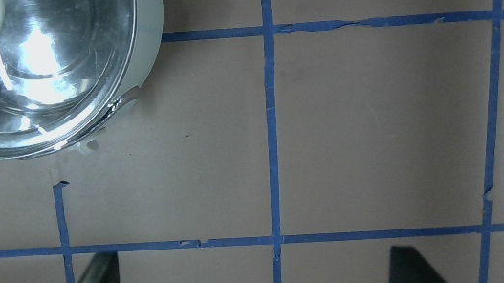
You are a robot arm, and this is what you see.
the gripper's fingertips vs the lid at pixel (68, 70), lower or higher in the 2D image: lower
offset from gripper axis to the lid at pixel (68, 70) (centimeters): left by 14.8, then up by 5.6
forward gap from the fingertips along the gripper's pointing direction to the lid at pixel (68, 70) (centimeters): 24.9
